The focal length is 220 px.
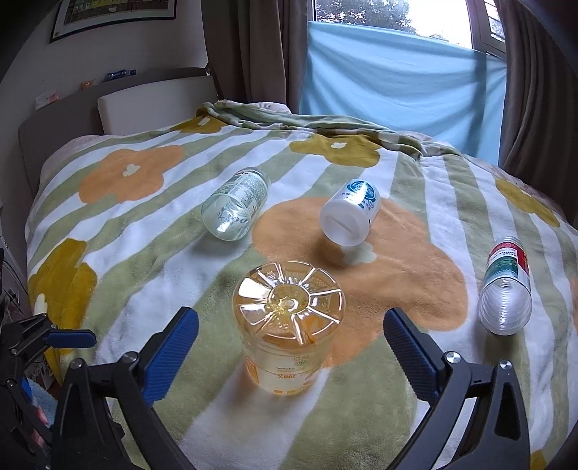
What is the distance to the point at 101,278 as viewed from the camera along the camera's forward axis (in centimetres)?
20.1

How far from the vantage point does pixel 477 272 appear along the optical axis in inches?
7.99

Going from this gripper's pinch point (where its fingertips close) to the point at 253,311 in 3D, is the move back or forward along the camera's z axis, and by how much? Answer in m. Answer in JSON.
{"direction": "back", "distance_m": 0.027}

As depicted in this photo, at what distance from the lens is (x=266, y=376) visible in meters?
0.117

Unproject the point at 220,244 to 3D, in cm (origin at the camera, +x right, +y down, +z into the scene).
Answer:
(-8.1, -0.3, 25.5)

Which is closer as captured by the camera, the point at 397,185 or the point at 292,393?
the point at 292,393

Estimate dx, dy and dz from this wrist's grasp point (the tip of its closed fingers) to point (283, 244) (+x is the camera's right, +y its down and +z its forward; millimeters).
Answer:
(-8, -40, 132)

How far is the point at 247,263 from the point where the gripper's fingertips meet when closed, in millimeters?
114

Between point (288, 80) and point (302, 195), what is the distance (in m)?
0.879

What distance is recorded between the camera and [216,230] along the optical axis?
25.8 centimetres

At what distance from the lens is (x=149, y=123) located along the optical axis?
707 mm

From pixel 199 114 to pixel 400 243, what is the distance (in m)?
0.897

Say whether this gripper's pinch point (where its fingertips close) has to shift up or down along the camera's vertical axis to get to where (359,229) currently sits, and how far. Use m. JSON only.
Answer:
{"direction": "up", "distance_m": 0.056}

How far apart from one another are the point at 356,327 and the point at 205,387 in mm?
129

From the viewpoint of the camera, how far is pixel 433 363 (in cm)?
6.1

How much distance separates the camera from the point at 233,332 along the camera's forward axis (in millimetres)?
172

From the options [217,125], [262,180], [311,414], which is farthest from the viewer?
[217,125]

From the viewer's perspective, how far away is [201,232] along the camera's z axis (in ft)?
0.911

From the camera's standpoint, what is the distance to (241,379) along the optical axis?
0.458ft

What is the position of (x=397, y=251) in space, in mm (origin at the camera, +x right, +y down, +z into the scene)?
(128, 5, 241)

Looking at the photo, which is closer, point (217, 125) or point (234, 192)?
point (234, 192)

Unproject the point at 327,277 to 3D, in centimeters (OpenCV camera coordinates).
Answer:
(2.2, 1.7, 12.3)

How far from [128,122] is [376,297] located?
1018 millimetres

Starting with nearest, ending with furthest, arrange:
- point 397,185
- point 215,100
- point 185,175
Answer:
1. point 397,185
2. point 185,175
3. point 215,100

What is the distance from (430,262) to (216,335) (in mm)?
235

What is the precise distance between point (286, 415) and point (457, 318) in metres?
0.172

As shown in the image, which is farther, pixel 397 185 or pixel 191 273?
pixel 397 185
